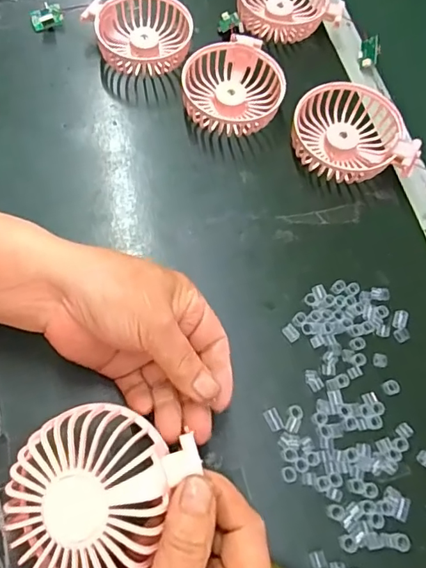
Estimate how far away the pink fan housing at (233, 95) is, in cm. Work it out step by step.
Opposite edges: (181, 88), (286, 88)
Actual size ~ 9.5 cm
Size in the image = 286 - 181 = 105 px
Focal length ~ 490 px
Distance from the camera = focal length * actual size / size in the image = 490 * 9.5 / 105 = 44.3 cm
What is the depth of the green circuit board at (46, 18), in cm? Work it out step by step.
Opposite edges: (30, 18), (63, 18)
Actual size ~ 3.3 cm
Size in the image = 63 - 30 = 33 px
Distance from the camera = focal length * actual size / size in the image = 490 * 3.3 / 33 = 49.0 cm
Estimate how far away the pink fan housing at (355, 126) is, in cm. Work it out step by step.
Opposite edges: (291, 142), (421, 142)
Actual size ~ 11.2 cm
Size in the image = 421 - 291 = 130 px
Distance from the camera = focal length * actual size / size in the image = 490 * 11.2 / 130 = 42.2 cm
